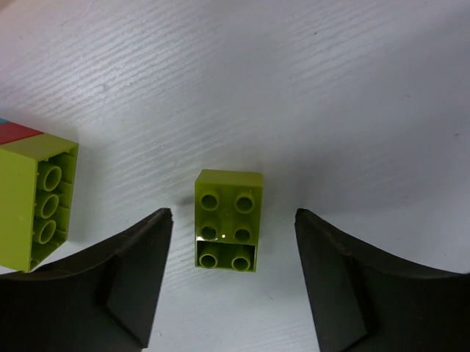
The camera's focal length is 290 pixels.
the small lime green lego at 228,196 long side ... 48 millimeters
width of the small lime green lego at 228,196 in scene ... 30 millimeters
